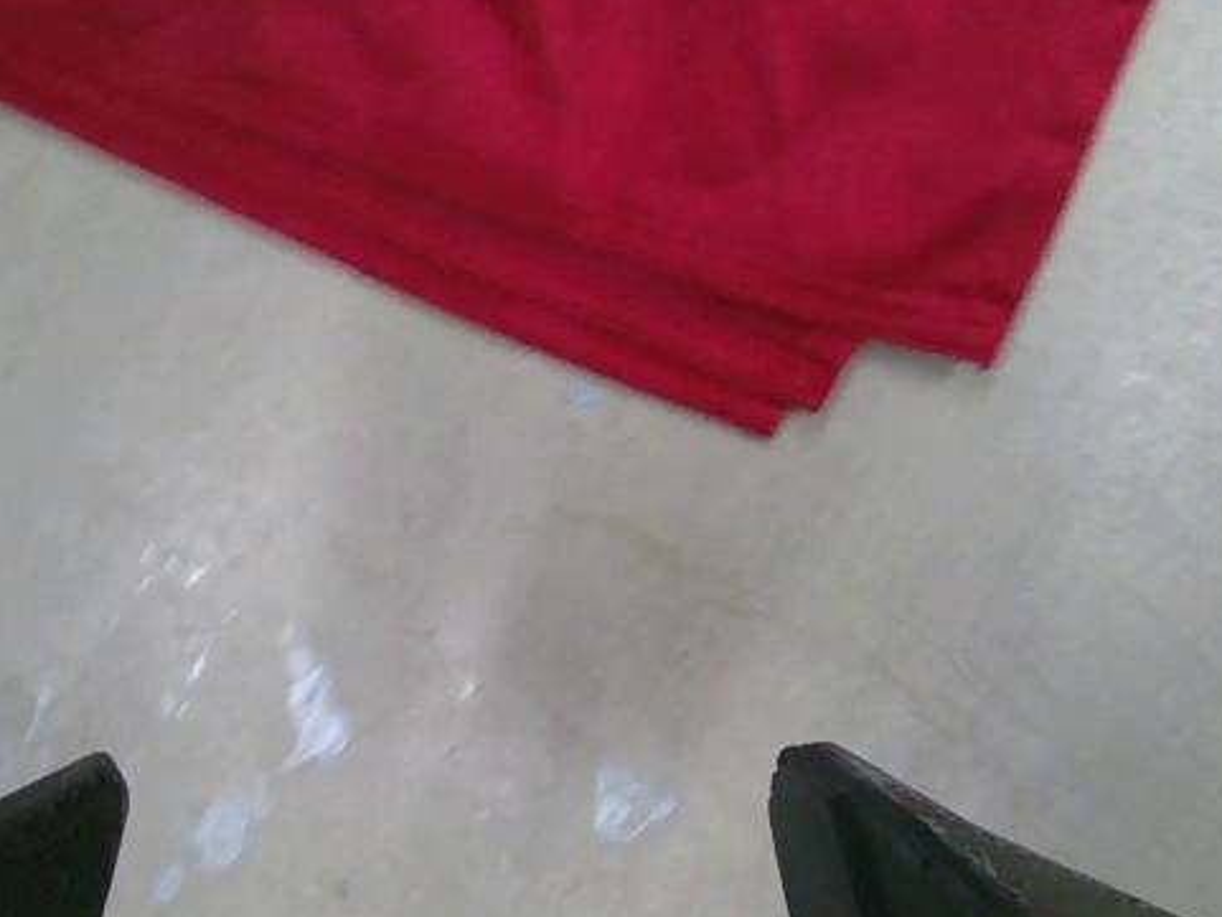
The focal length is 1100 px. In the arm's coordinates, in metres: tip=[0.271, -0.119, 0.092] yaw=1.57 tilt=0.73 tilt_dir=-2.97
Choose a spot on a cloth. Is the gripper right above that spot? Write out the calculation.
Cloth: at (710, 174)
Spot straight below the gripper: (542, 662)
Gap right in the image ≈ 0.033 m
Gap up in the image ≈ 0.097 m
Image right, in the arm's axes = (cos(yaw), sin(yaw)) = (cos(1.57), sin(1.57)) = (0.001, 1.000)
Image up, in the arm's axes = (-sin(yaw), cos(yaw)) = (-1.000, 0.001)
Move = gap right × image right + gap up × image up = 0.033 × (0.001, 1.000) + 0.097 × (-1.000, 0.001) = (-0.097, 0.033) m
New position = tip + move = (0.271, -0.119) + (-0.097, 0.033) = (0.174, -0.086) m
Distance to move = √((-0.097)² + 0.033²) = 0.102 m
Lined up (within 0.02 m)? 0.102 ≥ 0.02, so no
